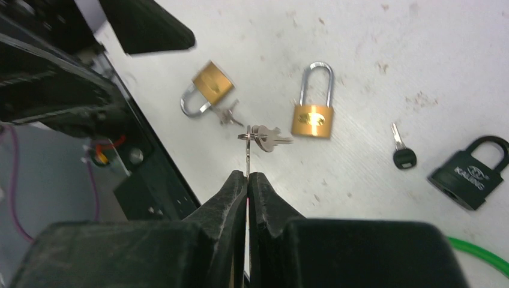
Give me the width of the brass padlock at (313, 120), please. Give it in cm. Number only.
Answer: 4.8
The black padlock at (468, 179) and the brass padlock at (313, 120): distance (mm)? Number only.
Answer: 194
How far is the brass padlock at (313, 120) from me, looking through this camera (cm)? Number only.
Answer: 37.8
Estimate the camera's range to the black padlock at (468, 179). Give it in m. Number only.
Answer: 0.295
